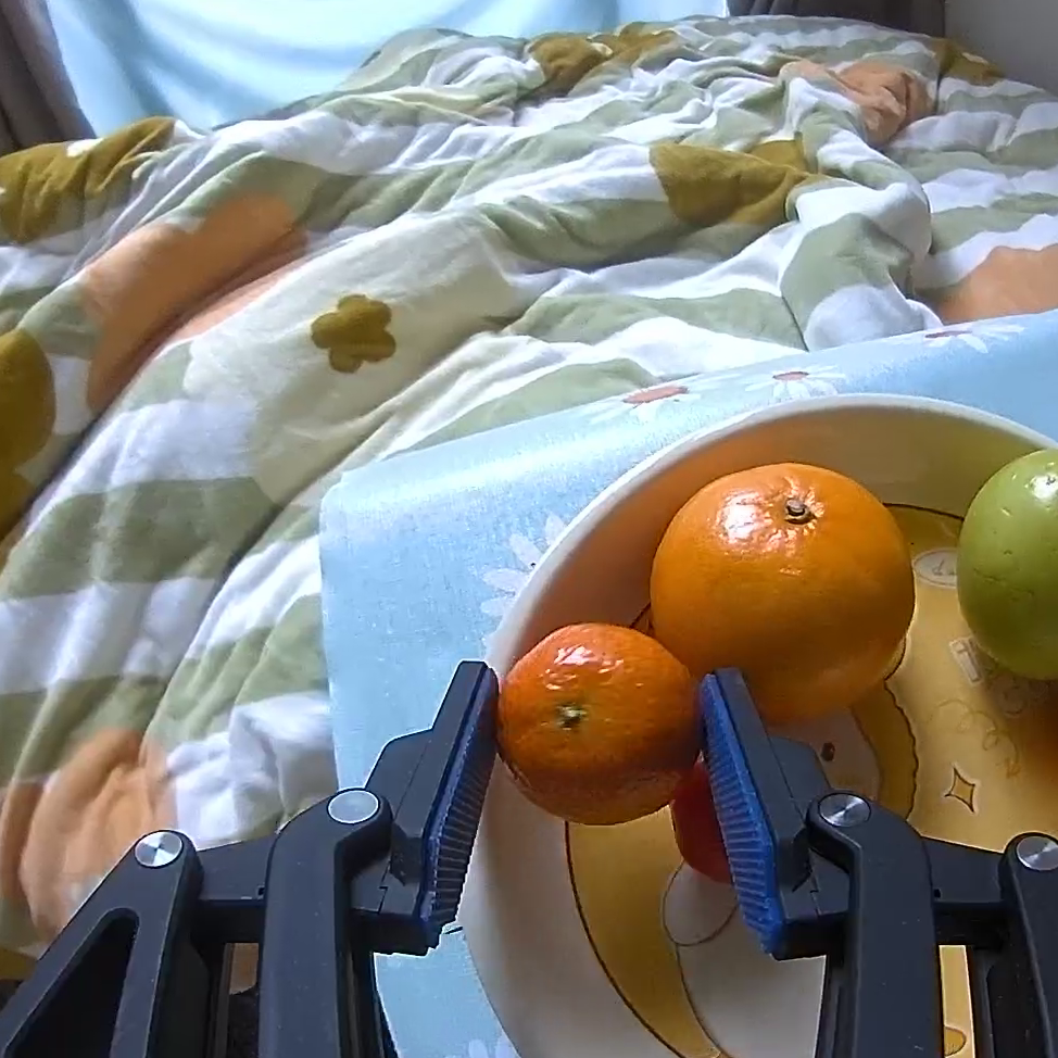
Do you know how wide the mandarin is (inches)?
1.3 inches.

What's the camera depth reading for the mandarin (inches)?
3.8 inches.

